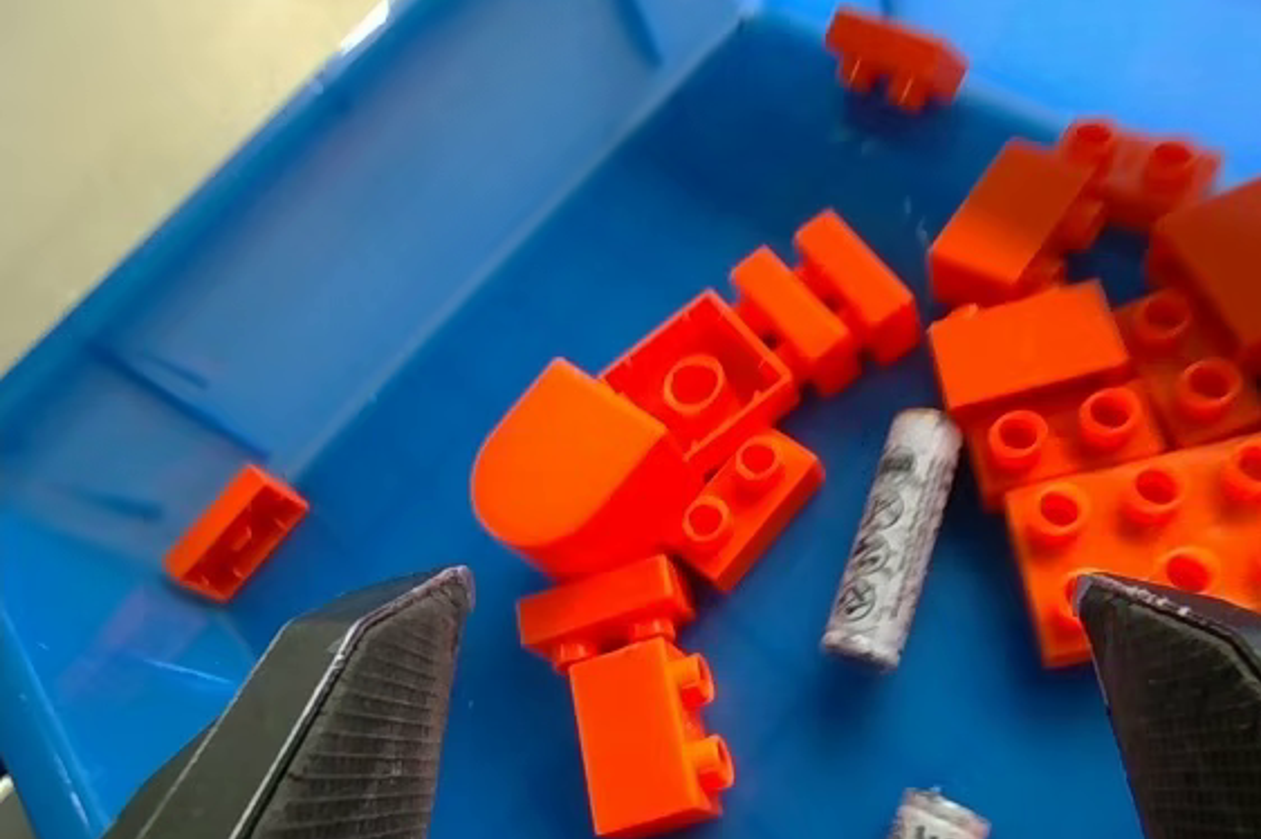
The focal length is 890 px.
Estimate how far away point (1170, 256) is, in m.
0.159
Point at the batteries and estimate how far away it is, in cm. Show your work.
Position in the image: (889, 539)
Opposite edges: (857, 659), (938, 411)
Apparent size = sqrt((938 - 857)^2 + (659 - 411)^2) = 261 px
Actual size: about 4.8 cm
Depth = focal length * actual size / apparent size = 890 * 4.8 / 261 = 16.4 cm
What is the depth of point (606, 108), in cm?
22.0
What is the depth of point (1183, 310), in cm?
15.3
